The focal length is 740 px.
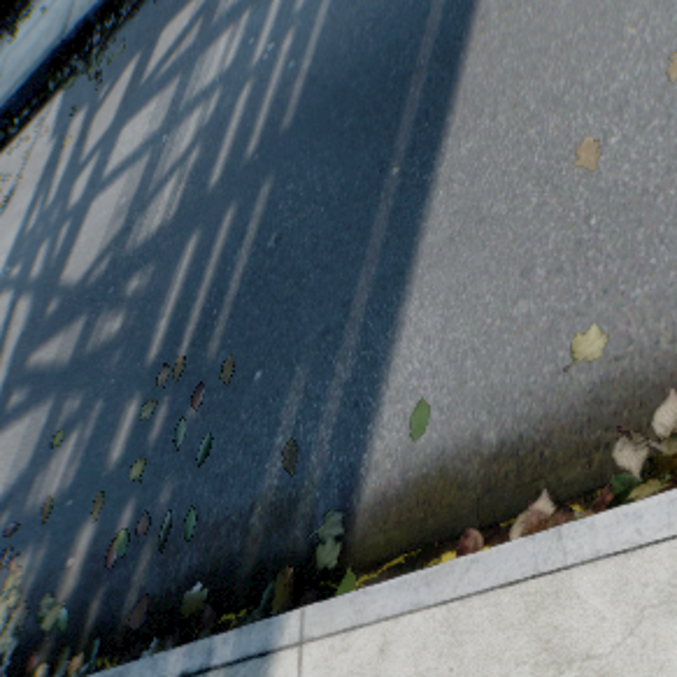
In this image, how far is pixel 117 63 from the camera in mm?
8466

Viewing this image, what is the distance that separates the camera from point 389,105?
166 inches

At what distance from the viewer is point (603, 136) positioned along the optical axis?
9.61 ft

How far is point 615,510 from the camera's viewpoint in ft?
6.07

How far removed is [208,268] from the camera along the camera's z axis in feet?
15.9

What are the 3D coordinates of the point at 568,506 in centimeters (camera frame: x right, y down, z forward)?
(72, 52, 219)

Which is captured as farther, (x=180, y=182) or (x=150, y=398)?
(x=180, y=182)

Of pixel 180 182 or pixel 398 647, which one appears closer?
pixel 398 647

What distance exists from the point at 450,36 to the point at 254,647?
315cm

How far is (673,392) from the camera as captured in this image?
84.0 inches

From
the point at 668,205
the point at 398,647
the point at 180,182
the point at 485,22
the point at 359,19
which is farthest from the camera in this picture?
the point at 180,182

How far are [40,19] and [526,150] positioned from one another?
961cm

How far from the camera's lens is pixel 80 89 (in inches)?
357

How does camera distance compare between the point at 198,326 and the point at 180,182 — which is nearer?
the point at 198,326

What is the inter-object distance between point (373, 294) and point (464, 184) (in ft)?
2.04

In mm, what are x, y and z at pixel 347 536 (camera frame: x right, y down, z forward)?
(42, 775, 2834)

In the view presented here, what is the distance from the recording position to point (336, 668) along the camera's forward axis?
2272 mm

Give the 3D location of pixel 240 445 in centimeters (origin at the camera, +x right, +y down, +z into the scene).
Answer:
(-45, 54, 367)

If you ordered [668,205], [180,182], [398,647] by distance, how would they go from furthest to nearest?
1. [180,182]
2. [668,205]
3. [398,647]

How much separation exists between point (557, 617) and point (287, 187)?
3.30m

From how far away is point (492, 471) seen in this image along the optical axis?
2.48 metres

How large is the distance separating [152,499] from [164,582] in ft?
1.84

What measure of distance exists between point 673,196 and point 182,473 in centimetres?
266
